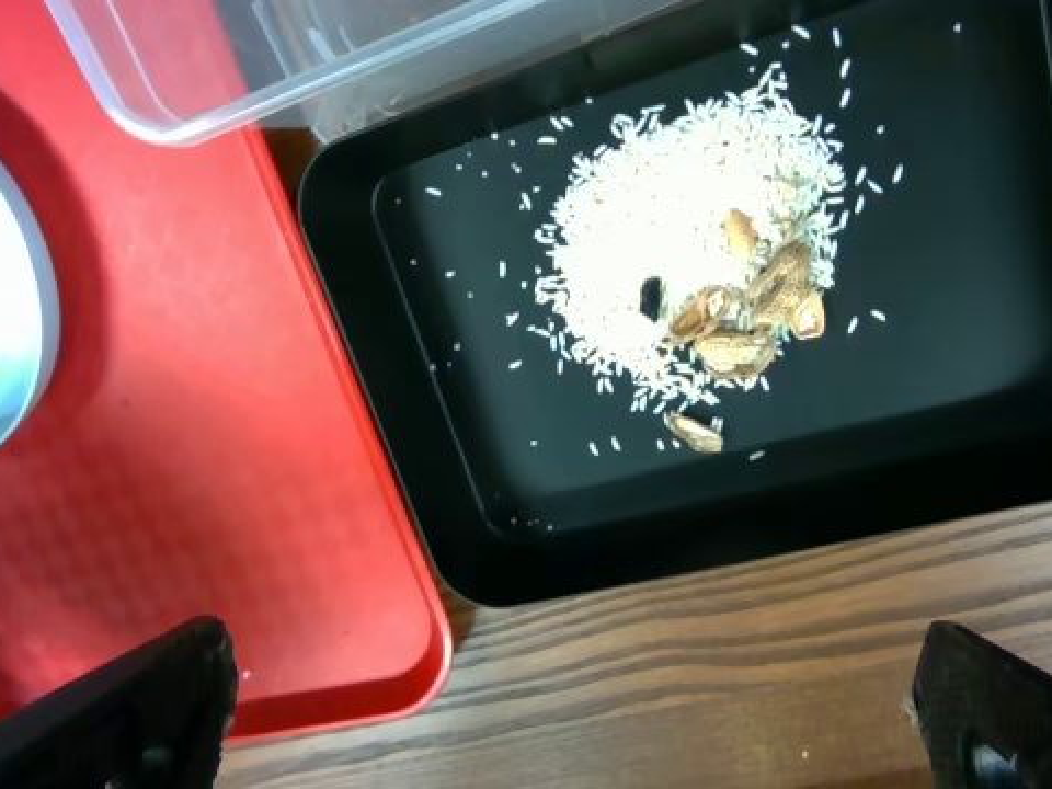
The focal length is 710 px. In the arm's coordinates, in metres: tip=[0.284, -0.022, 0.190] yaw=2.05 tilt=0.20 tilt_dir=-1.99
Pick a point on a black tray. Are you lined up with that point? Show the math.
Black tray: pixel (1007, 402)
Spot straight below the gripper: (637, 348)
Offset right in the picture ≈ 0.141 m
Offset up in the picture ≈ -0.016 m
Picture right, in the arm's axes = (cos(yaw), sin(yaw)) = (cos(2.05), sin(2.05)) = (-0.461, 0.887)
Picture up, in the arm's axes = (-sin(yaw), cos(yaw)) = (-0.887, -0.461)
Move = offset right * picture right + offset up * picture up = 0.141 * (-0.461, 0.887) + (-0.016) * (-0.887, -0.461) = (-0.051, 0.132) m
Target = tip + move = (0.284, -0.022) + (-0.051, 0.132) = (0.233, 0.110) m
Distance to move = sqrt((-0.051)^2 + 0.132^2) = 0.142 m
Lined up (within 0.02 m)? 0.142 >= 0.02, so no
